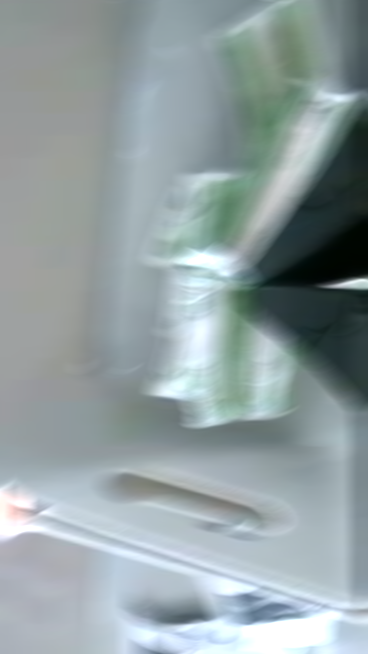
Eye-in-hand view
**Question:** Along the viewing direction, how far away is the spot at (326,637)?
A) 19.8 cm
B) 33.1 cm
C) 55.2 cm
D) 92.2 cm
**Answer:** A

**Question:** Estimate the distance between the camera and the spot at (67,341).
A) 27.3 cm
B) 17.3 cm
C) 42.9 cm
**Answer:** B

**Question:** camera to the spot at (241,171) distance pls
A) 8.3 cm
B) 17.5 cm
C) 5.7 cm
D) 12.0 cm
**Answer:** B

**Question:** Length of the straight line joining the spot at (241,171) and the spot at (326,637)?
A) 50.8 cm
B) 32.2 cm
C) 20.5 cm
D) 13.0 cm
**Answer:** C

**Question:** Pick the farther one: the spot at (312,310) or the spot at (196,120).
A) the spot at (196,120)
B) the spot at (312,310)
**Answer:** A

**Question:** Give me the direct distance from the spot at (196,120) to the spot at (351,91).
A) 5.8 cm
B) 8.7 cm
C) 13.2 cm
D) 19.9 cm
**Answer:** A

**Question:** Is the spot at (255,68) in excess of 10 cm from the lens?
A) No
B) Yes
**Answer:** B

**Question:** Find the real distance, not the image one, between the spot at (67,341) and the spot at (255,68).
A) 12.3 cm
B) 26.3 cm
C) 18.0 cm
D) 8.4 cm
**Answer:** A

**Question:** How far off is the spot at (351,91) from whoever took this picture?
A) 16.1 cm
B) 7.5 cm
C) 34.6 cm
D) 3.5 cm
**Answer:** A

